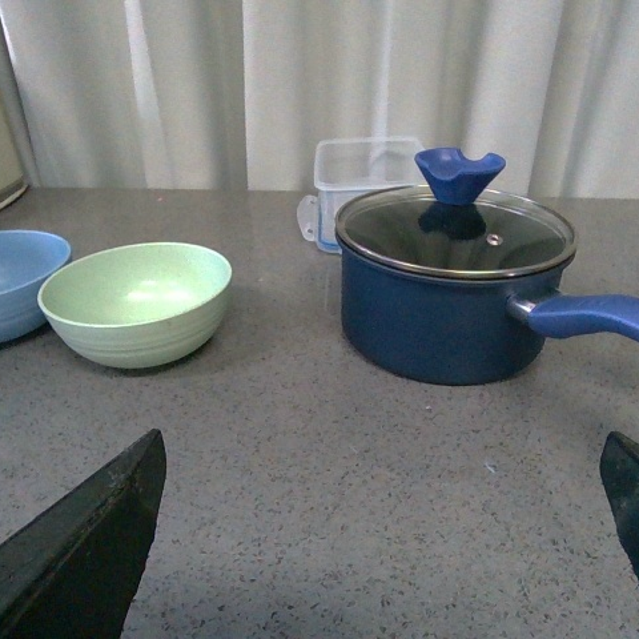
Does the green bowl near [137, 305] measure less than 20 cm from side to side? yes
